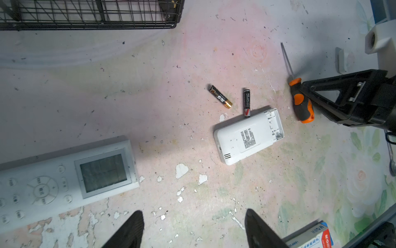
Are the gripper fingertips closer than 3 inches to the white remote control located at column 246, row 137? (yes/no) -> No
